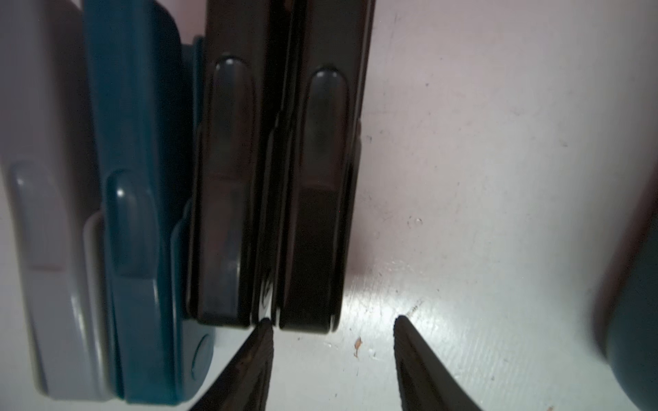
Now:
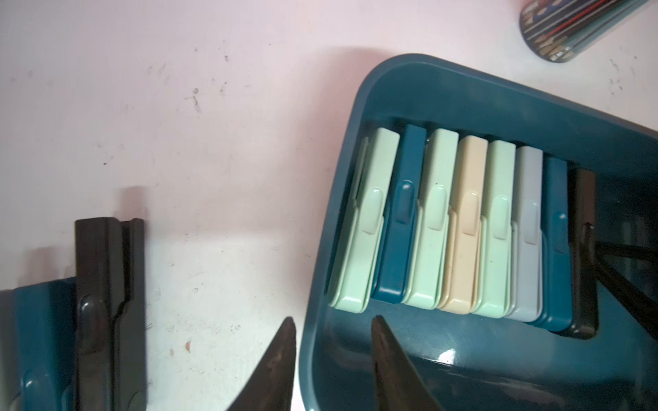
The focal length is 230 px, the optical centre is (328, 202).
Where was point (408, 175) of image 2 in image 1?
out of view
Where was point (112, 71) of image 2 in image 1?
out of view
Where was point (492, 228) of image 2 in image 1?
out of view
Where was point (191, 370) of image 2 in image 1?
hidden
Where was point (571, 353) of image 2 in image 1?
out of view
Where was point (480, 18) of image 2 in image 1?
out of view
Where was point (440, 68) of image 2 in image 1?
out of view
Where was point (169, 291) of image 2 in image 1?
hidden
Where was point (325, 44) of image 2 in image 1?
out of view
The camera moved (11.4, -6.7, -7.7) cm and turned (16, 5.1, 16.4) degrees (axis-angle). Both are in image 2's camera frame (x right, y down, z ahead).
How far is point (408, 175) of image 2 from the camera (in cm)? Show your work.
Match in image 1: out of view, so can't triangulate
Estimated depth ~ 19.3 cm
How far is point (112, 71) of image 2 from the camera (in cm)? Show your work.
Match in image 1: out of view, so can't triangulate
Estimated depth ~ 20.6 cm
